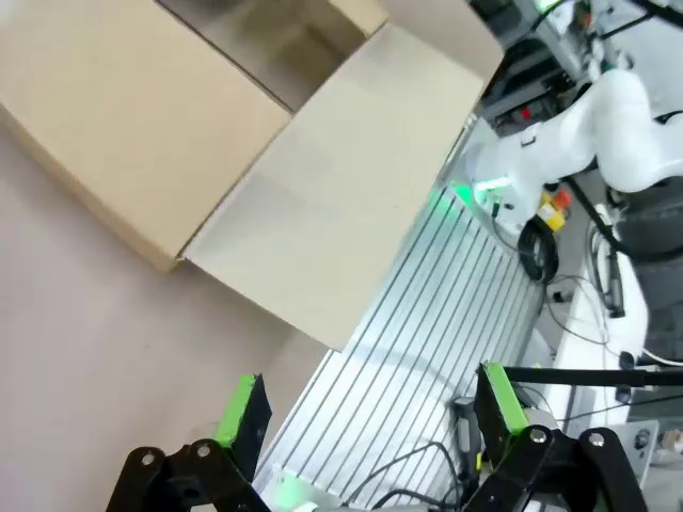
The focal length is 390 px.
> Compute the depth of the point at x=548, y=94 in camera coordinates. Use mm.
Around 1521 mm
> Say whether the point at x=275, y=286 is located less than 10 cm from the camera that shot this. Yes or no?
No
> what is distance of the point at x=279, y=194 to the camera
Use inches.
Around 11.5 in
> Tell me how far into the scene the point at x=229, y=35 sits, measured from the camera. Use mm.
Around 389 mm
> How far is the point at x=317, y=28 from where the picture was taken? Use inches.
Around 17.8 in
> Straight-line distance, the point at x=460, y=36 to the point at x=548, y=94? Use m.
Around 1.224 m
